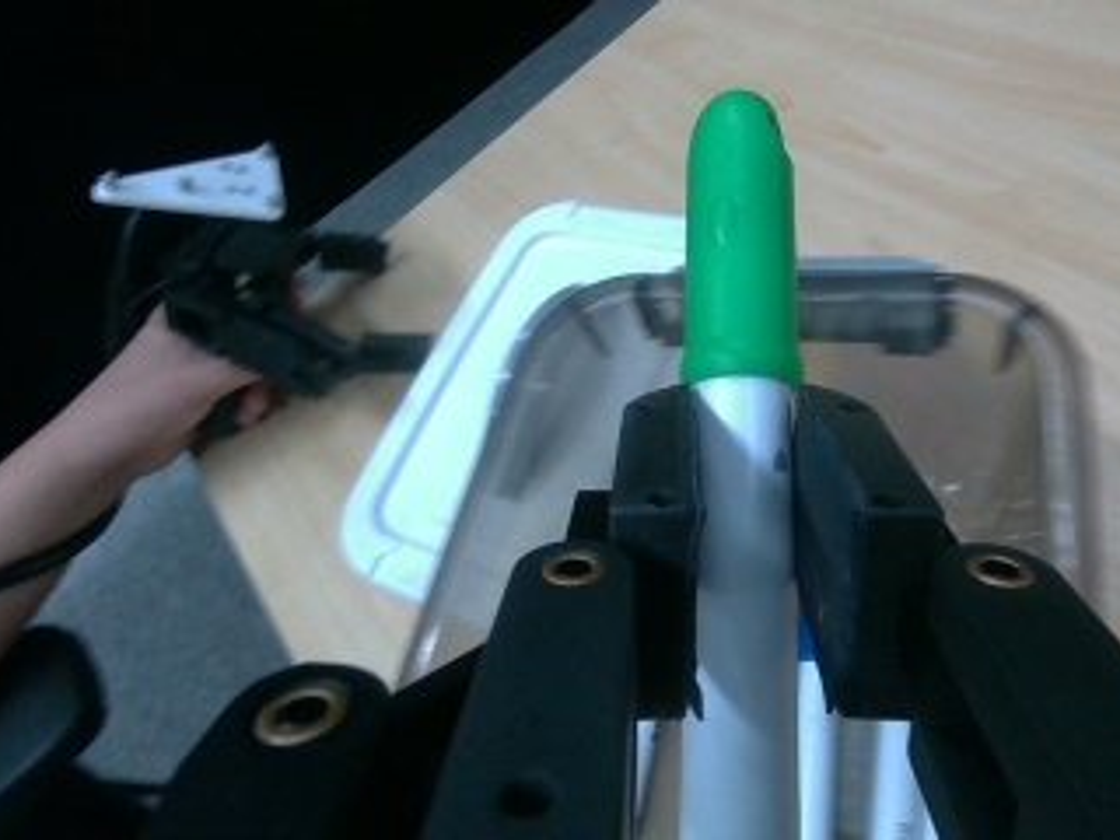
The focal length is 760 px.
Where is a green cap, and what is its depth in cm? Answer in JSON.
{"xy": [743, 243], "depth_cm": 11.8}
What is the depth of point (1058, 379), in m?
0.19
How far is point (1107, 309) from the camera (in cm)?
33.5
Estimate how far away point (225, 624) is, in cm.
119.4
